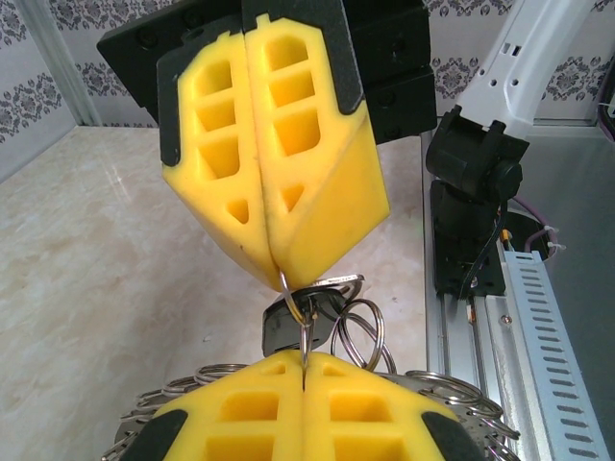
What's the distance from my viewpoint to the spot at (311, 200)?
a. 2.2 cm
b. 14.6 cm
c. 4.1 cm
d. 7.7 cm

d

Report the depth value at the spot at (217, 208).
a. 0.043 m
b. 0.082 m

b

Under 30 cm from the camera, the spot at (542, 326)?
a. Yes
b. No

b

